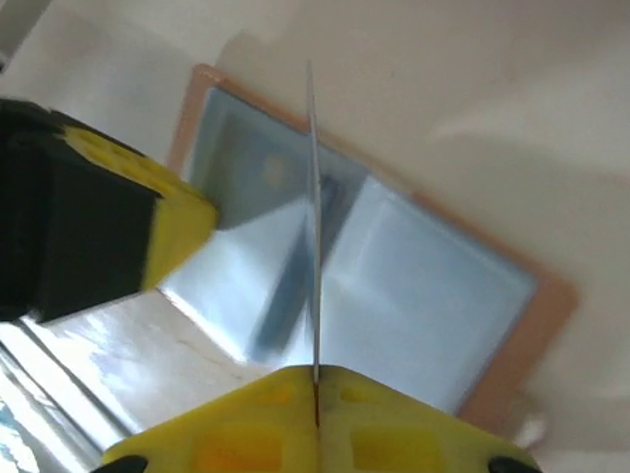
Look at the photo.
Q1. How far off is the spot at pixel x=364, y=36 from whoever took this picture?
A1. 17.9 cm

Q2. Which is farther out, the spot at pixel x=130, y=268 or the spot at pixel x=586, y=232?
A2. the spot at pixel x=130, y=268

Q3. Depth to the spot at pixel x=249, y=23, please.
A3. 20.2 cm

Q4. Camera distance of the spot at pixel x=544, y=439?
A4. 17.9 cm

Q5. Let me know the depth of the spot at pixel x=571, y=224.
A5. 15.9 cm

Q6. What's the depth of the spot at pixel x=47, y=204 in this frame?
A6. 16.7 cm

